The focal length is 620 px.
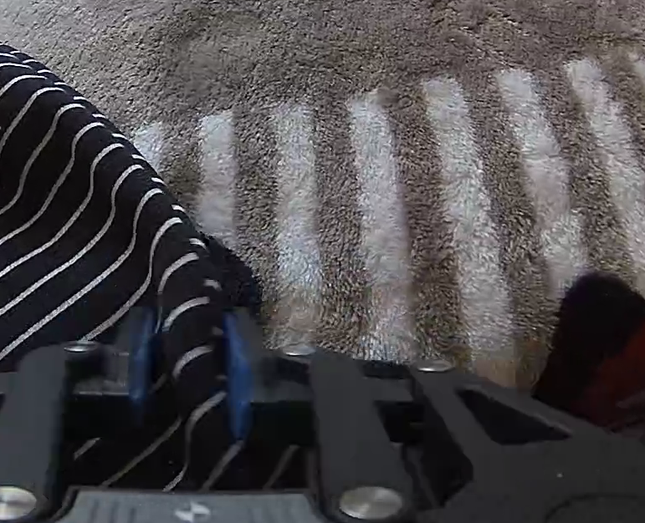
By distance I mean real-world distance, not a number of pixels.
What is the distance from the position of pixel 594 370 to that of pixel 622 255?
0.100 ft

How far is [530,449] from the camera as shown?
0.07m

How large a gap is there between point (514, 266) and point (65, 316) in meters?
0.11

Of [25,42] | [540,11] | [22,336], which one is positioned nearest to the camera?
[22,336]

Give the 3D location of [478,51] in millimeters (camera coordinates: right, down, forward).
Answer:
(53, -66, 191)

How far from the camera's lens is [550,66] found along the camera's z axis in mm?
183

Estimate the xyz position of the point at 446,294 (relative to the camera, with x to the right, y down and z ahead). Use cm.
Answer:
(3.2, 0.9, 15.6)

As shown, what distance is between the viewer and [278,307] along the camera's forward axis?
16.1 cm

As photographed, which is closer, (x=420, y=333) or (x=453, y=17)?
(x=420, y=333)

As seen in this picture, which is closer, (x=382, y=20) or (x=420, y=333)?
(x=420, y=333)

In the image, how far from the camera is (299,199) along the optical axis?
0.18 meters

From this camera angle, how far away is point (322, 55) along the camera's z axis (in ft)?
0.65

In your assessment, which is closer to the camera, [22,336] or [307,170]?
[22,336]

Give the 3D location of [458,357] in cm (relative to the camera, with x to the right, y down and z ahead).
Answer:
(3.4, 2.4, 15.0)

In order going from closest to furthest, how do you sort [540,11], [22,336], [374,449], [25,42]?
1. [374,449]
2. [22,336]
3. [540,11]
4. [25,42]

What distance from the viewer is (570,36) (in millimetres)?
189

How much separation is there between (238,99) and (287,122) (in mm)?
20

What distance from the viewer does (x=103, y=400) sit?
0.09 m

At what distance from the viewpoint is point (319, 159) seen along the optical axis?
18.1 cm

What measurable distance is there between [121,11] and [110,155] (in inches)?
4.25

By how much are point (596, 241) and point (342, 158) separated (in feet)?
0.25

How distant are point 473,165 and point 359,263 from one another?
0.04 m

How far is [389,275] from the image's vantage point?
0.528 ft
